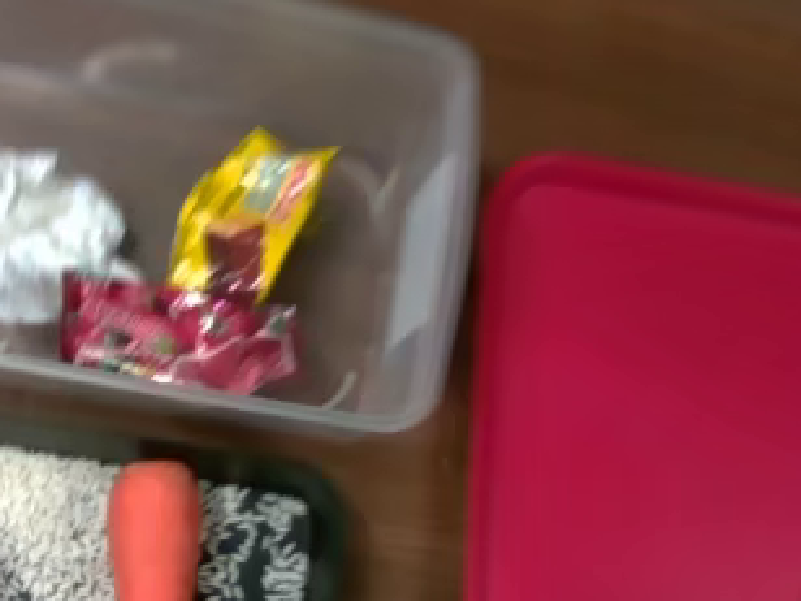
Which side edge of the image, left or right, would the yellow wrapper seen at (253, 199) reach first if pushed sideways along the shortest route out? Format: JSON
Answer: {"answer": "left"}
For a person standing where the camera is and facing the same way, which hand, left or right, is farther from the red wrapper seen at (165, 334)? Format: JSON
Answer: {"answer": "right"}
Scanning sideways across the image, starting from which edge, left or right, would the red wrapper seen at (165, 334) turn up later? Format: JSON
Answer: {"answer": "right"}
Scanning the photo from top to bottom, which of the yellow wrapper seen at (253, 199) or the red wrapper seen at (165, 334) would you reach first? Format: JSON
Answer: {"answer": "the yellow wrapper"}
